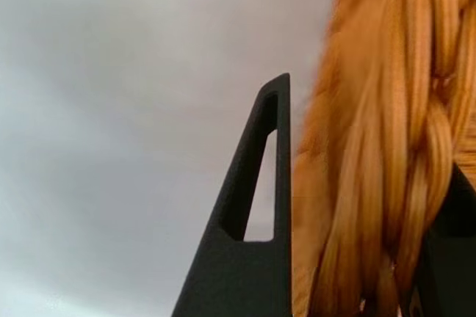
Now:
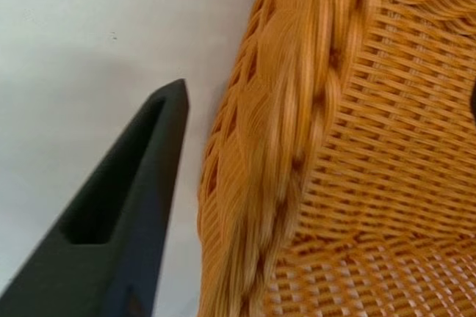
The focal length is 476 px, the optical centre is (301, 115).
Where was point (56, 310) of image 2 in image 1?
on the gripper
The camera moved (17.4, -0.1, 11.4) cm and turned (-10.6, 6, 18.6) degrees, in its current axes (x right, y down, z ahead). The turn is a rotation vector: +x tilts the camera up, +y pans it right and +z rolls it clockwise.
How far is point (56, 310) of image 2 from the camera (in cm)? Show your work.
In image 1: it moves with the camera, so can't triangulate
Estimated depth ≈ 6.4 cm
